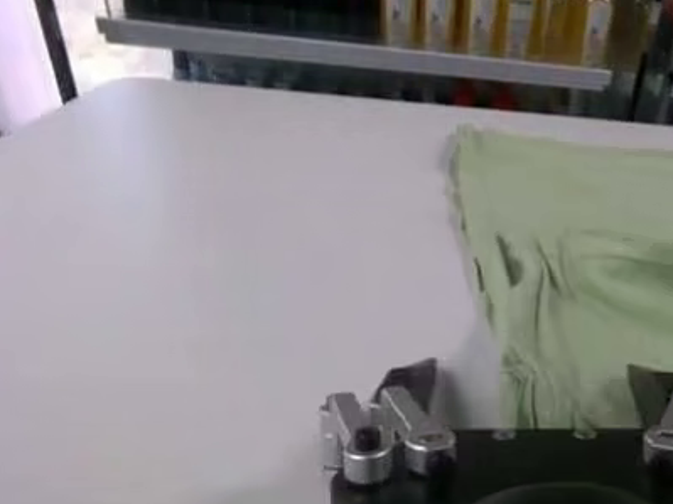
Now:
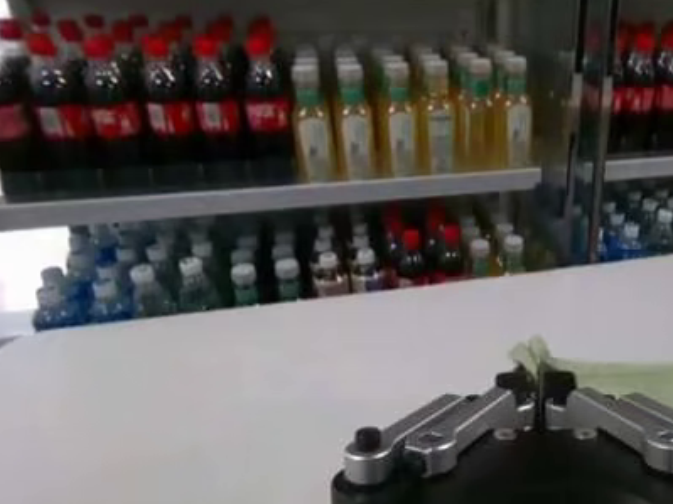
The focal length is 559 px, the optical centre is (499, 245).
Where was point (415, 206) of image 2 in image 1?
[486, 91]
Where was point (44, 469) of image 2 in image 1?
[134, 149]
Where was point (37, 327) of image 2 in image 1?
hidden
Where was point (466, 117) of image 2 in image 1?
[547, 5]
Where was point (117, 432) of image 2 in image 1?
[190, 140]
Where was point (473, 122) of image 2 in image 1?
[553, 12]
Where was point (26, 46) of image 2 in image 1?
out of view
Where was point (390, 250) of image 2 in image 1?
hidden
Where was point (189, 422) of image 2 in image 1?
[248, 146]
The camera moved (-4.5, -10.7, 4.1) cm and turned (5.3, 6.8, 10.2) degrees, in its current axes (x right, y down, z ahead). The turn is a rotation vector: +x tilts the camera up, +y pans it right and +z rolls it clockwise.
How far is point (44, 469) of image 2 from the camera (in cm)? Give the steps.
In image 1: (134, 149)
Lens distortion: small
With the camera's turn undone = (134, 149) rotated by (-5.3, -6.8, -10.2) degrees = (26, 273)
Shift in y = 273 - 469 = -196 px
Pixels from centre = 273 - 245 = 28 px
Depth = (focal length × move down - pixels from centre × move ahead) / shift = (559 × (-10.7) - 28 × 4.1) / (-196) = (-5981.3 - 114.8) / (-196) = -6096.1 / (-196) = 31.1 cm
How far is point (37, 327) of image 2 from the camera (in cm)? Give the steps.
In image 1: hidden, so can't triangulate
Estimated depth ≈ 89.6 cm
